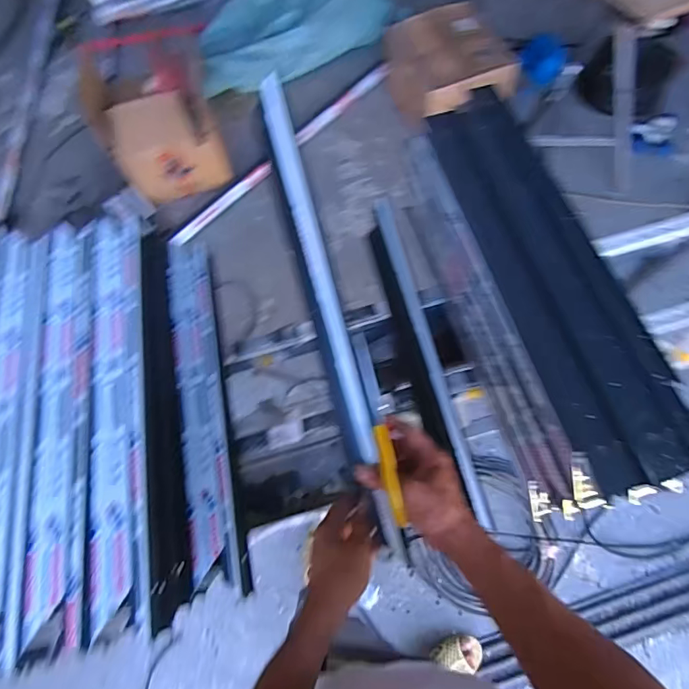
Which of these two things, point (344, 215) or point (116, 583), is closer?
point (116, 583)

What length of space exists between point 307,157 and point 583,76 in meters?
1.053

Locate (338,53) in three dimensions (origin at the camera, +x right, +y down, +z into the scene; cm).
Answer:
(-2.5, -129.3, 209.2)

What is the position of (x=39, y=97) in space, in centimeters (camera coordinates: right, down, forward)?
(-147.6, -119.8, 227.9)

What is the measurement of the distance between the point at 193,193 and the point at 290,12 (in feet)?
3.260

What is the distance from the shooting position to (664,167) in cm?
181.2

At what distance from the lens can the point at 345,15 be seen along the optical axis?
6.979 feet

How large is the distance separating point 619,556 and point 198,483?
118.1 centimetres

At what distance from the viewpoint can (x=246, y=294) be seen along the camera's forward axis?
170.9 cm

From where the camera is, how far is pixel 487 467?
4.317 feet

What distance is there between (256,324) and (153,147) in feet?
2.514

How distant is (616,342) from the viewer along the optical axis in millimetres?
568

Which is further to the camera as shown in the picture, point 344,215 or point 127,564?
point 344,215

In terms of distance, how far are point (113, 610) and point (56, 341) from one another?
354mm

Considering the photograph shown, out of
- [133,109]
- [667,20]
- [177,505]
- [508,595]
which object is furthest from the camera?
[133,109]

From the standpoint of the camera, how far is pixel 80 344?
2.104ft

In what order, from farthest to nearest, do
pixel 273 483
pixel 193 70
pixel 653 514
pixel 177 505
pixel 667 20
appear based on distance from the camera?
pixel 193 70
pixel 653 514
pixel 667 20
pixel 273 483
pixel 177 505

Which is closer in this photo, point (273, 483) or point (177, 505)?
point (177, 505)

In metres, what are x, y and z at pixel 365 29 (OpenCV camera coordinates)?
(0.094, -1.391, 2.076)

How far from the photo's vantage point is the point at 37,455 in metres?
0.580

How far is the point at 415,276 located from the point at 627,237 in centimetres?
41.3

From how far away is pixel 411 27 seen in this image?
1.914 metres

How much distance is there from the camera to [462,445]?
0.667 m
